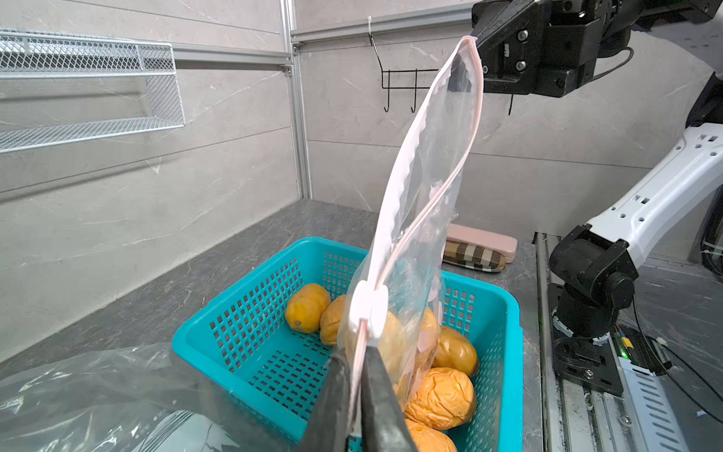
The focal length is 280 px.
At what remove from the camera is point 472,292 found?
1.284 ft

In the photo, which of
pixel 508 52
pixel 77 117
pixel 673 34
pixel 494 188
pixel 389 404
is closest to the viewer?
pixel 389 404

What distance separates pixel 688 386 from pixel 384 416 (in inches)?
20.72

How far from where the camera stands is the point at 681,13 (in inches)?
10.05

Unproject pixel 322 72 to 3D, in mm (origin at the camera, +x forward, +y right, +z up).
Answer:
(826, -118, 438)

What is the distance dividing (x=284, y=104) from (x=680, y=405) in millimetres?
989

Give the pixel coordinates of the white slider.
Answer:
[367,313]

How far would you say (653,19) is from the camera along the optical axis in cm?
27.7

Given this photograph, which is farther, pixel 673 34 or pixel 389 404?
pixel 673 34

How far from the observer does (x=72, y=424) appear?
29.7 cm

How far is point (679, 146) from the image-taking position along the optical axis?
37.5 centimetres

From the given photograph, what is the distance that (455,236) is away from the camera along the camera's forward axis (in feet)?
2.187

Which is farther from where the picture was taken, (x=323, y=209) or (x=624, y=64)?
(x=323, y=209)

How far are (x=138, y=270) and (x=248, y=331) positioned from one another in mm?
361

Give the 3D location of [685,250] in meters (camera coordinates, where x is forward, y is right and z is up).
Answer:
(0.596, 0.667, -0.046)

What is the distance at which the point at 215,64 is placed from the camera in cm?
65.2

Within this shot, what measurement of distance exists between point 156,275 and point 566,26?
2.547 ft

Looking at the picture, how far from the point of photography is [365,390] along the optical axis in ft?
0.263
